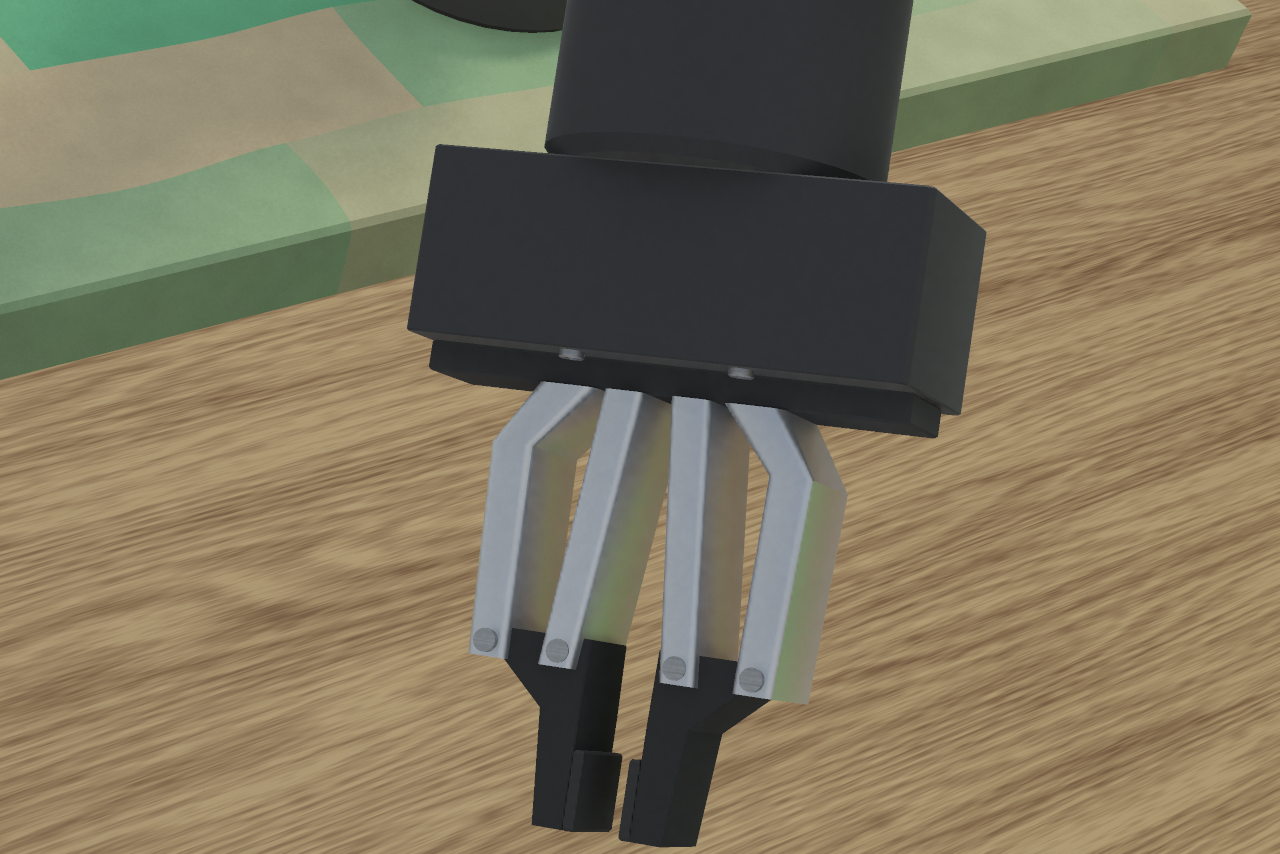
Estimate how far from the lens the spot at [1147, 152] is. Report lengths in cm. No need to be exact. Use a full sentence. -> The camera sees the spot at [1147, 152] at a depth of 275 cm.
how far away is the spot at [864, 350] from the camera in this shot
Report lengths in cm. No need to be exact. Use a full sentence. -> As far as I can tell, the spot at [864, 350] is 52 cm from the camera.
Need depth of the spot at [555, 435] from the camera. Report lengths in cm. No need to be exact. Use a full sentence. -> The spot at [555, 435] appears at a camera distance of 55 cm.
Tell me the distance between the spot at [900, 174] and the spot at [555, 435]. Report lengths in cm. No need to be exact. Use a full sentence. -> As the crow flies, the spot at [900, 174] to the spot at [555, 435] is 208 cm.
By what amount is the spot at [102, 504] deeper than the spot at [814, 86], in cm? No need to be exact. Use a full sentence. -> The spot at [102, 504] is more remote from the camera than the spot at [814, 86] by 149 cm.
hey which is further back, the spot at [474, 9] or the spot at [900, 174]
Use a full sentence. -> Looking at the spot at [474, 9] and the spot at [900, 174], the one further back is the spot at [900, 174].
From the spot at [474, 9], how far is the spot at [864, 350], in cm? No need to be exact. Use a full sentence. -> distance from the spot at [474, 9] to the spot at [864, 350] is roughly 48 cm
